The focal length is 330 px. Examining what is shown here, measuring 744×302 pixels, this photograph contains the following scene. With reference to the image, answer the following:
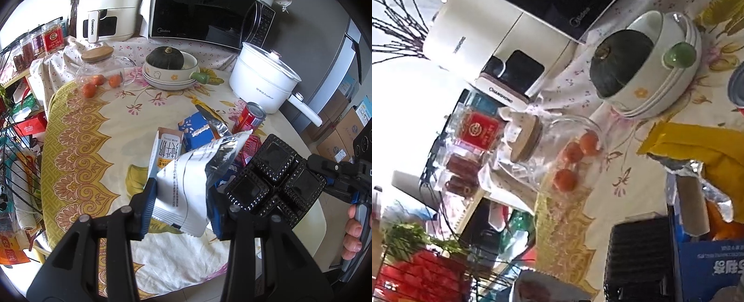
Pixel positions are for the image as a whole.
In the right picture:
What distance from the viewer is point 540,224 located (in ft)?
2.045

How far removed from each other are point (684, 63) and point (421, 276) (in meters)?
0.522

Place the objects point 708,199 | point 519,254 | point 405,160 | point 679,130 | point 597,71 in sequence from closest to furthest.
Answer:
point 708,199 < point 679,130 < point 597,71 < point 519,254 < point 405,160

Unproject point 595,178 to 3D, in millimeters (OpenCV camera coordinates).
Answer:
(59, 42, 516)

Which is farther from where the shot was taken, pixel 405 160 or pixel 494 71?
pixel 405 160

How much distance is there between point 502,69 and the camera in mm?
641

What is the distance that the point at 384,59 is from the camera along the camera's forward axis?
80.9cm

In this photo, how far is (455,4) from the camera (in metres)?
0.575

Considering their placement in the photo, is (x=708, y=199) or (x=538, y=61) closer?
(x=708, y=199)

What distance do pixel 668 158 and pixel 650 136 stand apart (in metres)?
0.041

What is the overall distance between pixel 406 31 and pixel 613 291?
2.845ft

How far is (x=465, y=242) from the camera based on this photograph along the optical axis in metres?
1.100

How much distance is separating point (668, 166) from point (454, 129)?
0.647 metres

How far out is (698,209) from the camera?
244 mm

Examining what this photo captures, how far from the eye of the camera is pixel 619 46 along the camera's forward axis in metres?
0.414

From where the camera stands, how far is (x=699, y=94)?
1.236 ft

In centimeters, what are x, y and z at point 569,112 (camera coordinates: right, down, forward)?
(2.1, -7.3, 63.5)
